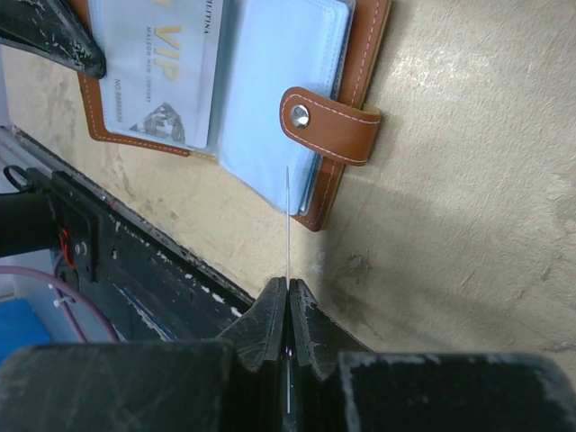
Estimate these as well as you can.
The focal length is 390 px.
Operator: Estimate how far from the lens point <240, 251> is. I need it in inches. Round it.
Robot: 9 in
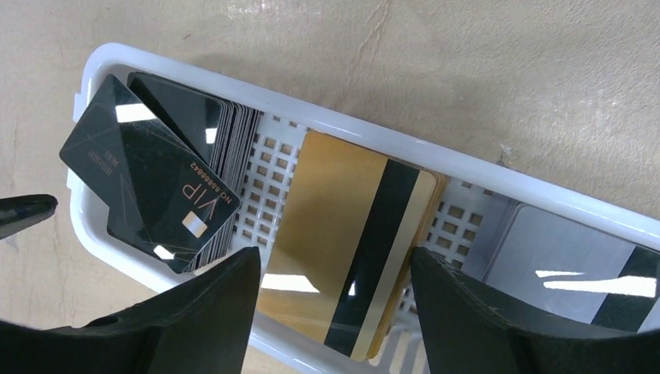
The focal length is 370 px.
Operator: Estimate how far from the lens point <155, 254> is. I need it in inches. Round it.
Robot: 7 in
